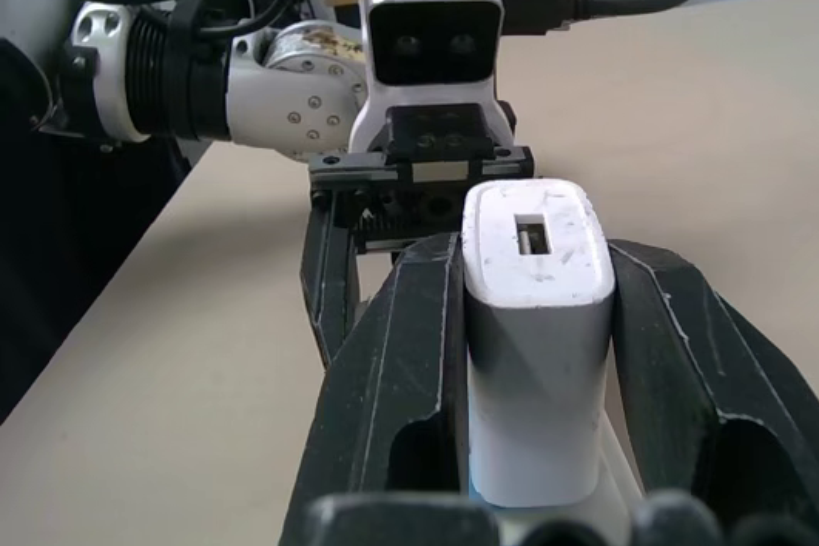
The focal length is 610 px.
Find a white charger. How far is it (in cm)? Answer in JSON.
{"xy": [535, 256], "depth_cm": 9.2}
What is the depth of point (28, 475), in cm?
18.4
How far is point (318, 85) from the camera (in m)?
0.268
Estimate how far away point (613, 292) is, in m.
0.087
